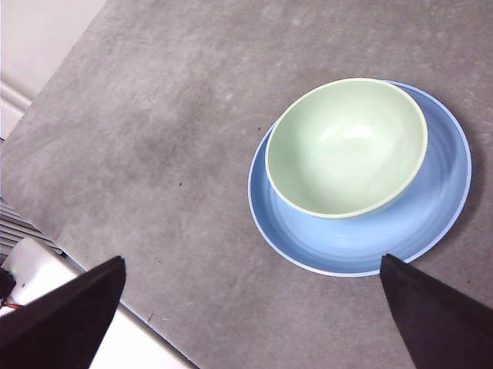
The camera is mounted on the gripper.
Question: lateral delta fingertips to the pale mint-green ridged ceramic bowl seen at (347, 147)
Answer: Right 97 millimetres.

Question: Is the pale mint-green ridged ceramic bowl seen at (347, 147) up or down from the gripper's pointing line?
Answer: Down.

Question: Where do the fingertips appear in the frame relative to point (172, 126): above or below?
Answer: Below.

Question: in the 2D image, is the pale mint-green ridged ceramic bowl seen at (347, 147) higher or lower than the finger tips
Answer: Higher.

